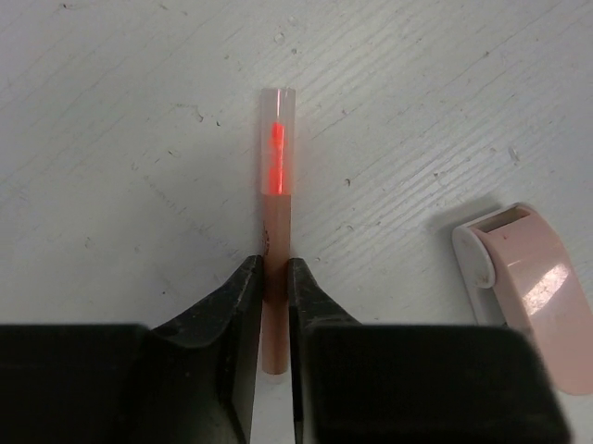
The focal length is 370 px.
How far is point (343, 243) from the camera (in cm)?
15.0
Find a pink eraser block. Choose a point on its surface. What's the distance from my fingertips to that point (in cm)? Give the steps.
Where the fingertips would meet: at (276, 266), depth ~ 14.9 cm
Pink eraser block: at (528, 288), depth ~ 12.2 cm
Forward = object depth - fingertip depth = 12.2 - 14.9 = -2.7 cm
Right of the fingertips ~ 8.6 cm
Down from the fingertips ~ 0.5 cm
Distance = sqrt(forward**2 + right**2 + down**2) = sqrt((-2.7)**2 + 8.6**2 + 0.5**2) = 9.0 cm
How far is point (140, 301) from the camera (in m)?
0.15
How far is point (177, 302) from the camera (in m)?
0.15
